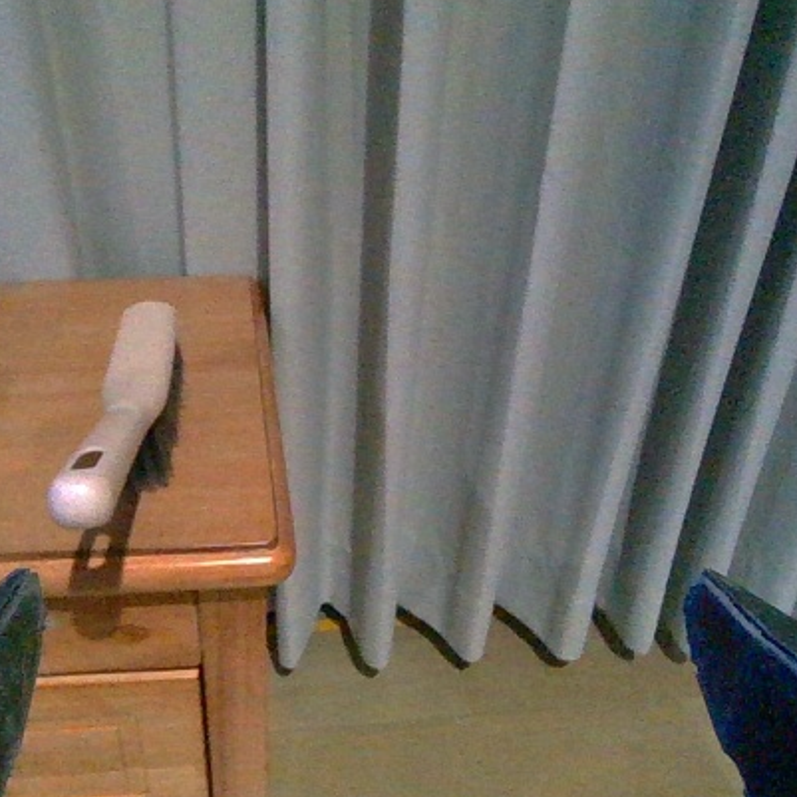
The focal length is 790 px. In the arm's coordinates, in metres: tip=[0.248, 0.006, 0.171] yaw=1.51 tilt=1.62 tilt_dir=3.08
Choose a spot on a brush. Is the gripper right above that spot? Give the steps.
Brush: pixel (120, 416)
Where the gripper would land: below the image
Gap right in the image ≈ -0.098 m
Gap up in the image ≈ 0.278 m
Image right, in the arm's axes = (cos(yaw), sin(yaw)) = (cos(1.51), sin(1.51)) = (0.061, 0.998)
Image up, in the arm's axes = (-sin(yaw), cos(yaw)) = (-0.998, 0.061)
Move = gap right × image right + gap up × image up = -0.098 × (0.061, 0.998) + 0.278 × (-0.998, 0.061) = (-0.283, -0.081) m
Goal = tip + move = (0.248, 0.006) + (-0.283, -0.081) = (-0.035, -0.075) m
Length of the move = √((-0.283)² + (-0.081)²) = 0.294 m
Lined up (within 0.02 m)? 0.294 ≥ 0.02, so no
